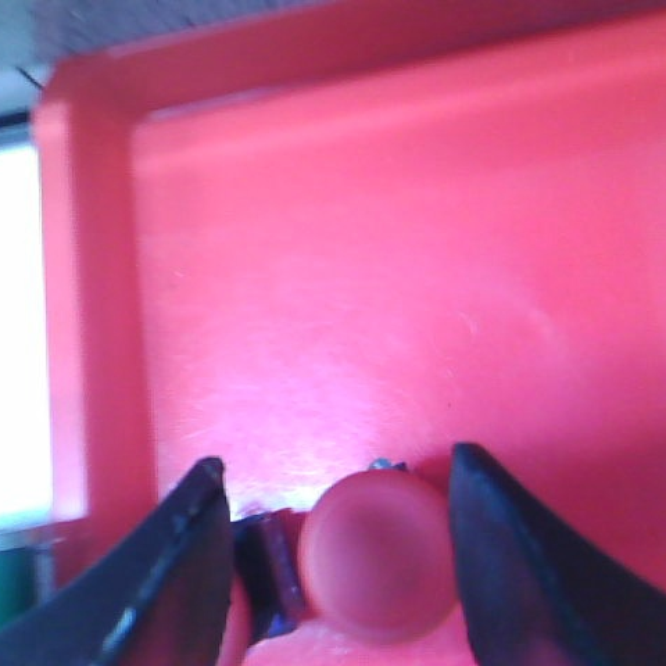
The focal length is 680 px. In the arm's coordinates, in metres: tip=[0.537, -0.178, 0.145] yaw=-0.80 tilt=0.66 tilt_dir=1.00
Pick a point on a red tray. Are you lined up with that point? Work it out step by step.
Red tray: at (346, 239)
Spot straight below the gripper: (380, 507)
Gap right in the picture ≈ -0.018 m
Gap up in the picture ≈ 0.097 m
Picture right, in the arm's axes = (cos(yaw), sin(yaw)) = (cos(-0.80), sin(-0.80)) = (0.697, -0.717)
Picture up, in the arm's axes = (-sin(yaw), cos(yaw)) = (0.717, 0.697)
Move = gap right * picture right + gap up * picture up = -0.018 * (0.697, -0.717) + 0.097 * (0.717, 0.697) = (0.057, 0.081) m
Goal = tip + move = (0.537, -0.178) + (0.057, 0.081) = (0.594, -0.097) m
Length of the move = sqrt(0.057^2 + 0.081^2) = 0.099 m
Lined up (within 0.02 m)? 0.099 >= 0.02, so no
